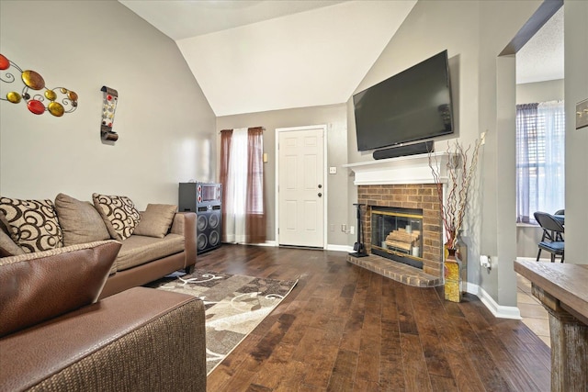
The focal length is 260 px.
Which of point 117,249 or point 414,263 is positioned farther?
point 414,263

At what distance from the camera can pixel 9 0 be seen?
217cm

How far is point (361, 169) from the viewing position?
3.60 meters

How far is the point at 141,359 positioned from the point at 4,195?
2595mm

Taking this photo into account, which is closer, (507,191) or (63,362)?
(63,362)

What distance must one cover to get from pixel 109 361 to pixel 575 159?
1822 mm

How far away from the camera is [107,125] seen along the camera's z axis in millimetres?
2916

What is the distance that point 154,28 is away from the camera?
3.56 meters

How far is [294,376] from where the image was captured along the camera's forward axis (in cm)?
133

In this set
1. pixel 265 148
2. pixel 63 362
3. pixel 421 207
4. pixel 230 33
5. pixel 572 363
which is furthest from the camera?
pixel 265 148

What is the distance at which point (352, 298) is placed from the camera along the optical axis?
7.57 ft

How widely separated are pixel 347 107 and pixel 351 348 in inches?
138

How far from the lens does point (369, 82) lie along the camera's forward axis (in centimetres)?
363

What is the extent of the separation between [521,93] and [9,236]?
5968mm

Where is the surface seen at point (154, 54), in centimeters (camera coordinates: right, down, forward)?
(-192, -196, 356)

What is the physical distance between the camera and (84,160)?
2.74 metres

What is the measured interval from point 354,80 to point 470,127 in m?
2.01

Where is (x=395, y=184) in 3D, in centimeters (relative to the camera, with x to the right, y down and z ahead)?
(124, -13, 315)

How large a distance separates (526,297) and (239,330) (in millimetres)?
2569

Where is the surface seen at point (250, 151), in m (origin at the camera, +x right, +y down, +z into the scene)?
(-0.77, -0.79, 4.55)

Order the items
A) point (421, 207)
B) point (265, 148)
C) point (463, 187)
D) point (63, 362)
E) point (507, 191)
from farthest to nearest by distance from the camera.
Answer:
point (265, 148), point (421, 207), point (463, 187), point (507, 191), point (63, 362)

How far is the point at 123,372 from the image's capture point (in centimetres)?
57

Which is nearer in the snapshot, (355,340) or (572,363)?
(572,363)
